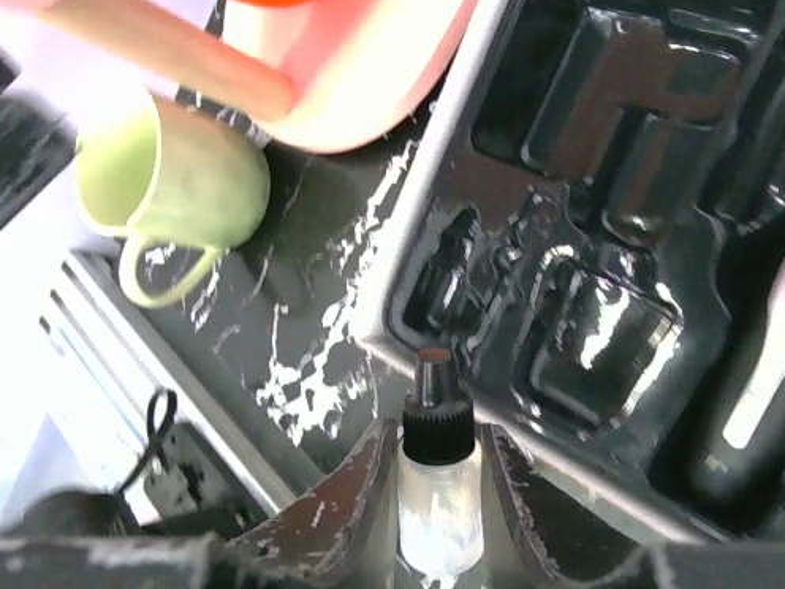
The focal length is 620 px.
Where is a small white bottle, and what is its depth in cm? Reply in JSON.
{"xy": [437, 458], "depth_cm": 13.6}
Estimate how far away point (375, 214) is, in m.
0.37
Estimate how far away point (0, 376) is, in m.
0.57
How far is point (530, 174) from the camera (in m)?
0.26
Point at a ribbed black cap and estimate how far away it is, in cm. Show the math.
Location: (437, 418)
Edge pixels: (439, 349), (439, 464)
Apparent span = 464 - 349 = 115 px
Physical span ≈ 2.6 cm
Depth = focal length × physical span / apparent span = 620 × 2.6 / 115 = 14.0 cm
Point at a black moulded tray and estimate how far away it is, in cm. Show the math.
Location: (638, 119)
Edge pixels: (438, 103), (780, 256)
Apparent span = √((780 - 438)² + (256 - 103)²) = 375 px
Physical span ≈ 15.7 cm
Depth = focal length × physical span / apparent span = 620 × 15.7 / 375 = 26.0 cm
